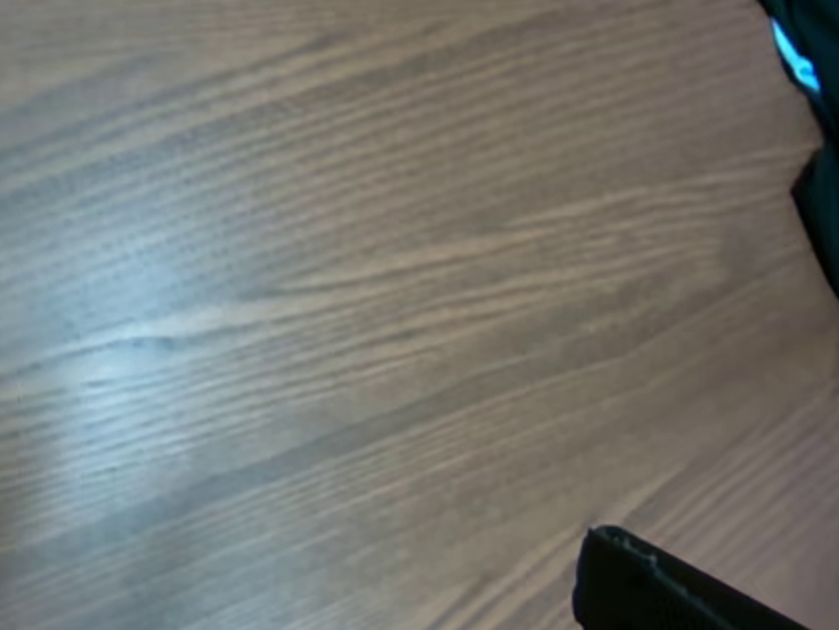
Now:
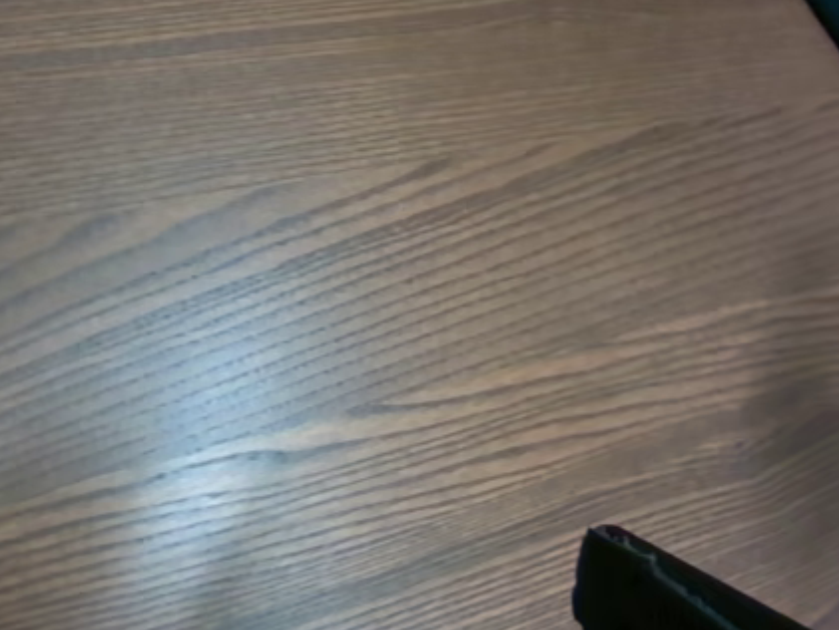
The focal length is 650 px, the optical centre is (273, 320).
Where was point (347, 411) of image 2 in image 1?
[238, 295]
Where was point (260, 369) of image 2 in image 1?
[142, 252]
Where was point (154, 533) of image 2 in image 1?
[30, 425]
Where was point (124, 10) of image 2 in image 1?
out of view
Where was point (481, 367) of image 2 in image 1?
[374, 251]
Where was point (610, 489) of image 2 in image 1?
[497, 369]
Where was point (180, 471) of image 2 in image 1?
[57, 360]
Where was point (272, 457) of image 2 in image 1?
[157, 343]
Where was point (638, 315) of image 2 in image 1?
[529, 201]
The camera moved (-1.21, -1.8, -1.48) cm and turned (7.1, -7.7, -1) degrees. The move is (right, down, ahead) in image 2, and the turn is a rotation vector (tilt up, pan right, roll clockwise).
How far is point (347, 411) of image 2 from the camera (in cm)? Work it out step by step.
In image 1: (238, 295)
Lens distortion: small
Without the rotation = (238, 295) rotated by (-7.1, 7.7, 1) degrees = (325, 376)
Parallax in y = 376 - 411 = -35 px
Pixels from centre = 376 - 320 = 56 px
Depth = (focal length · move down - pixels from centre · move ahead) / parallax = (650 · (-1.8) - 56 · (-1.48)) / (-35) = (-1170 - (-82.88)) / (-35) = -1087.12 / (-35) = 31.1 cm
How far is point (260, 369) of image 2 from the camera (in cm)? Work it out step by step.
In image 1: (142, 252)
Lens distortion: small
Without the rotation = (142, 252) rotated by (-7.1, 7.7, 1) degrees = (232, 332)
Parallax in y = 332 - 369 = -37 px
Pixels from centre = 332 - 320 = 12 px
Depth = (focal length · move down - pixels from centre · move ahead) / parallax = (650 · (-1.8) - 12 · (-1.48)) / (-37) = (-1170 - (-17.76)) / (-37) = -1152.24 / (-37) = 31.1 cm
